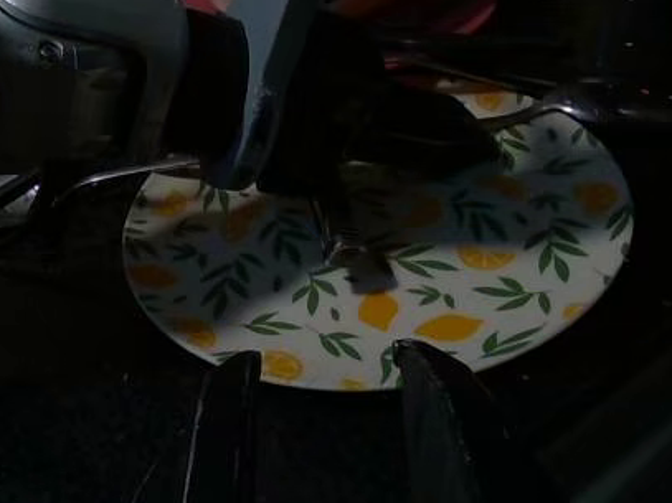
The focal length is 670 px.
**Question:** what is distance of the point at [194, 14] to the camera
In millimetres, please.
**Answer:** Roughly 207 mm.

**Question:** What's the distance to the point at [408, 0] from the camera position? In millimetres, please.
**Answer:** Depth: 385 mm.

**Question:** Order the point at [522, 335] and the point at [156, 188] by distance to the camera: which is closest?
**Answer:** The point at [522, 335] is nearer the lens.

